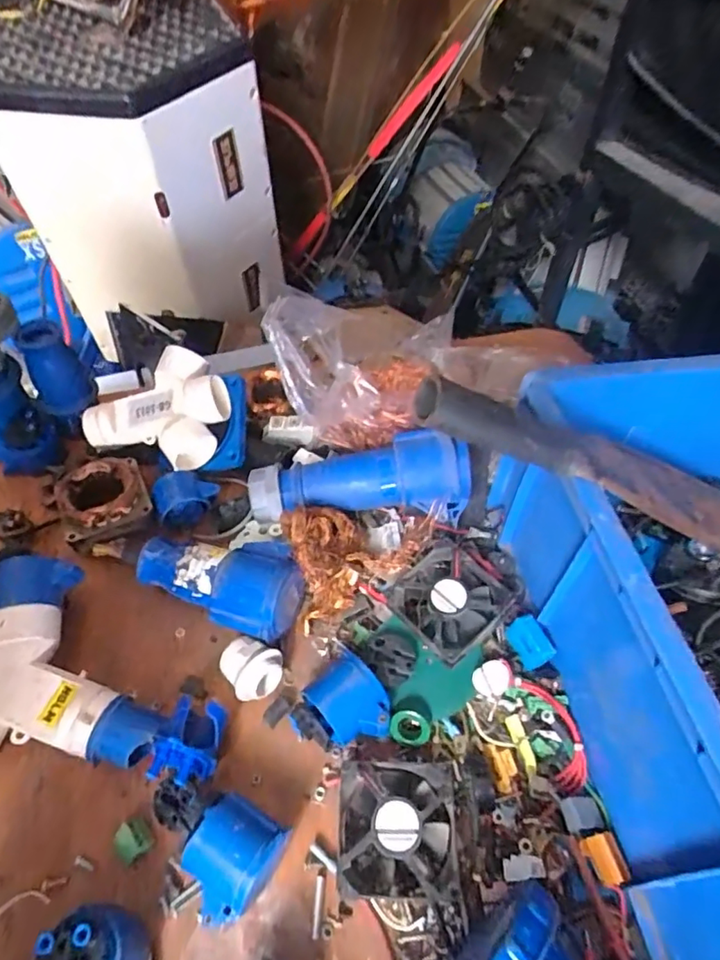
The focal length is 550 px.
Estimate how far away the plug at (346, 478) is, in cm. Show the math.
Edge pixels: (248, 480), (470, 471)
Real size ≈ 21.0 cm
Size in pixels = sqrt((470 - 248)^2 + (480 - 471)^2) = 222 px
Depth = focal length * real size / size in pixels = 550 * 21.0 / 222 = 52.0 cm
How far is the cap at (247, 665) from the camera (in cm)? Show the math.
Edge pixels: (248, 637), (248, 702)
Real size ≈ 5.4 cm
Size in pixels = 702 - 637 = 65 px
Depth = focal length * real size / size in pixels = 550 * 5.4 / 65 = 45.7 cm
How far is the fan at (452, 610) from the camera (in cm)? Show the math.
Edge pixels: (411, 568), (485, 639)
Real size ≈ 8.8 cm
Size in pixels = sqrt((485 - 411)^2 + (639 - 568)^2) = 103 px
Depth = focal length * real size / size in pixels = 550 * 8.8 / 103 = 47.0 cm
